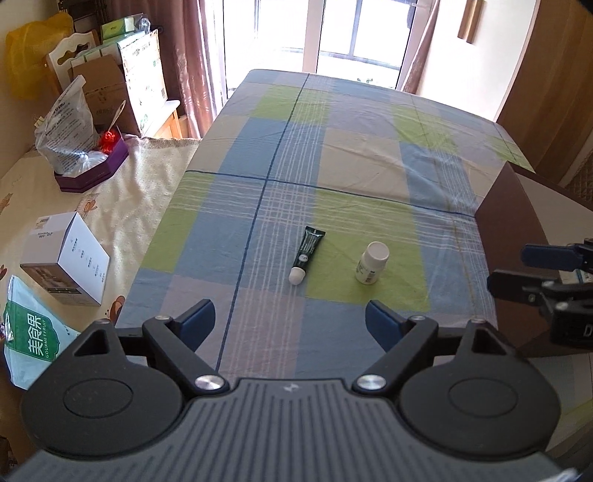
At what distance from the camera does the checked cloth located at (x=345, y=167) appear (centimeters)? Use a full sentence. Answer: From the lens, the checked cloth located at (x=345, y=167) is about 42.3 cm away.
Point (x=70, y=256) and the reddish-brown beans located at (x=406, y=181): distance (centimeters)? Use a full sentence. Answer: I'd need a view that shows the reddish-brown beans, and this one doesn't.
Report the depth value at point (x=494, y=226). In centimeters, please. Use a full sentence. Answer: Relative to the camera, point (x=494, y=226) sits at a depth of 32.1 cm.
